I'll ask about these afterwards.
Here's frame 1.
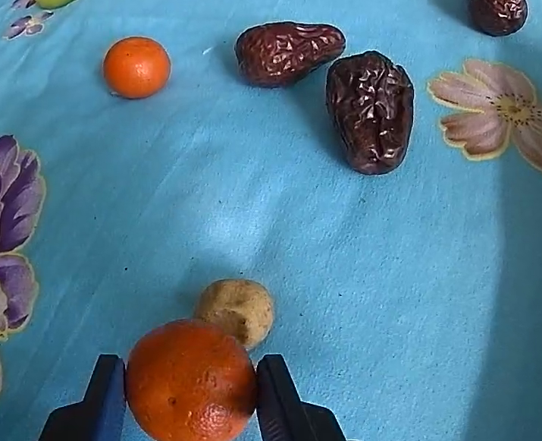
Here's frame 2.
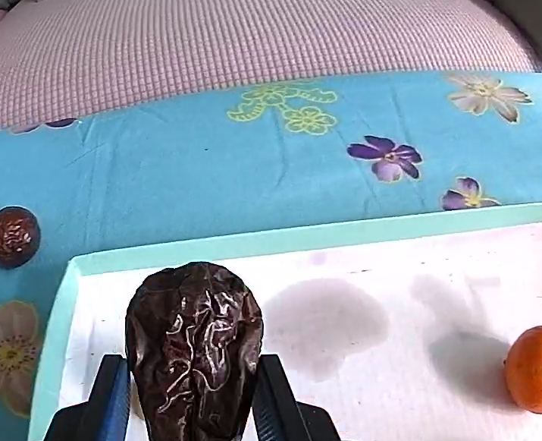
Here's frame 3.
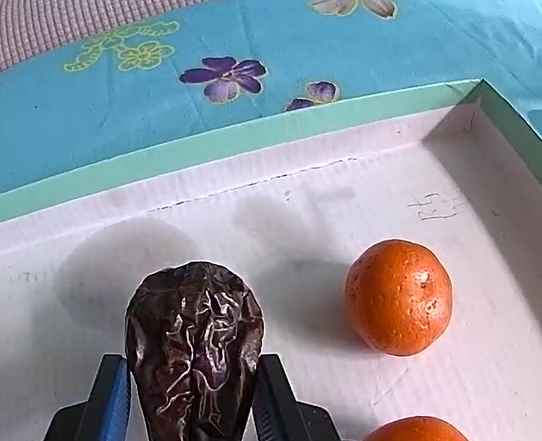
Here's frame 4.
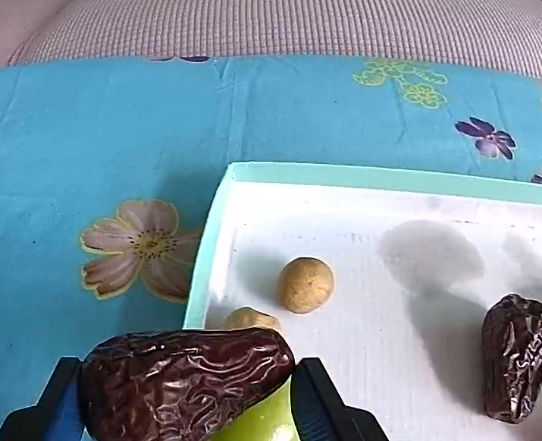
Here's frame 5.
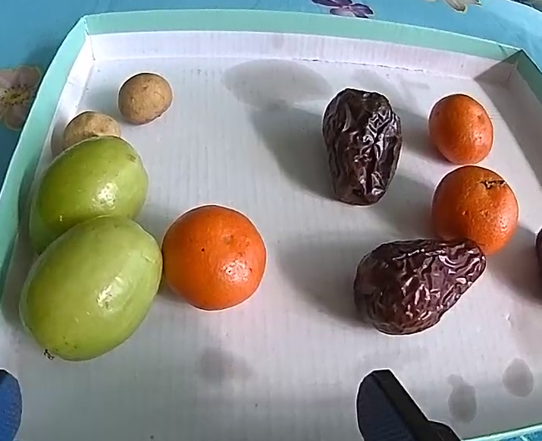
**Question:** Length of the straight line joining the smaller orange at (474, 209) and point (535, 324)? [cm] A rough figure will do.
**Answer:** 6 cm

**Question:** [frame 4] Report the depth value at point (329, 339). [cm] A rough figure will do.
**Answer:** 21 cm

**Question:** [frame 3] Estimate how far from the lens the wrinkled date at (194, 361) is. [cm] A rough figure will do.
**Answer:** 11 cm

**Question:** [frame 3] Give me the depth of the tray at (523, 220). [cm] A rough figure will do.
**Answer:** 18 cm

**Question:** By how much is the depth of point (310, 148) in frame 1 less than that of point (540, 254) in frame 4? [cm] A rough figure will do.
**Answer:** 5 cm

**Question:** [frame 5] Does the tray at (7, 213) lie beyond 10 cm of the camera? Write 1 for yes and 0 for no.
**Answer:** 1

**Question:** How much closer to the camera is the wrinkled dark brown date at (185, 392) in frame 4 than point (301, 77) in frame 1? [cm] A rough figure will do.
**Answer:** 11 cm

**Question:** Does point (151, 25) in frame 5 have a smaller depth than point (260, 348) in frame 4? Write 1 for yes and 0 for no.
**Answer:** 0

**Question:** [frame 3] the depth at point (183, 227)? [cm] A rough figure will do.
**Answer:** 19 cm

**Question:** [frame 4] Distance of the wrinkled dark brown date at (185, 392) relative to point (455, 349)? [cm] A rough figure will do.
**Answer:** 15 cm

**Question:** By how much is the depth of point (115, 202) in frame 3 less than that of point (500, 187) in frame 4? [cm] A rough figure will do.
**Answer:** 5 cm

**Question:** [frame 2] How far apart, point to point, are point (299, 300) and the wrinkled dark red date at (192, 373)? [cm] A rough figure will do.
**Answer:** 11 cm

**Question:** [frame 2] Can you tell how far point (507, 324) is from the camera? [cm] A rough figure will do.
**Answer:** 20 cm

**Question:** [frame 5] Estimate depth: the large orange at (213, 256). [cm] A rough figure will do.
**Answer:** 15 cm

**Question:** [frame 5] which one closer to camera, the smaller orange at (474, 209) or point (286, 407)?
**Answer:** point (286, 407)

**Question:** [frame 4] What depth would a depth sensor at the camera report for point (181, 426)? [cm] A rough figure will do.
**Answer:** 10 cm

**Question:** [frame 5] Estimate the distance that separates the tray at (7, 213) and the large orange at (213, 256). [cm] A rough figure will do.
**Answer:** 8 cm

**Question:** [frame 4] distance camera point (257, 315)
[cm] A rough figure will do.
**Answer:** 19 cm

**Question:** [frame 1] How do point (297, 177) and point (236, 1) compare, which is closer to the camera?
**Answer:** point (297, 177)

